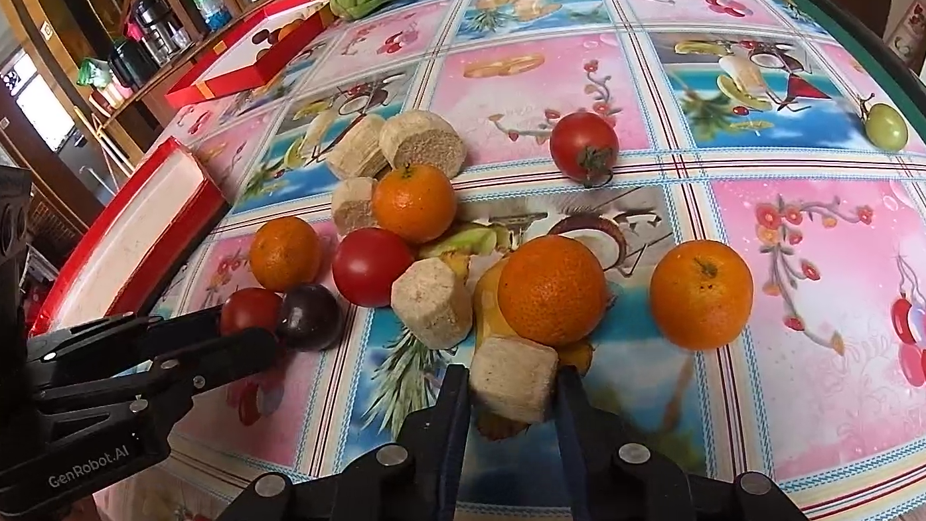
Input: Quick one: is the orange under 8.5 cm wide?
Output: yes
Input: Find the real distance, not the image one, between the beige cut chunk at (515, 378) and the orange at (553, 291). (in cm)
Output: 2.8 cm
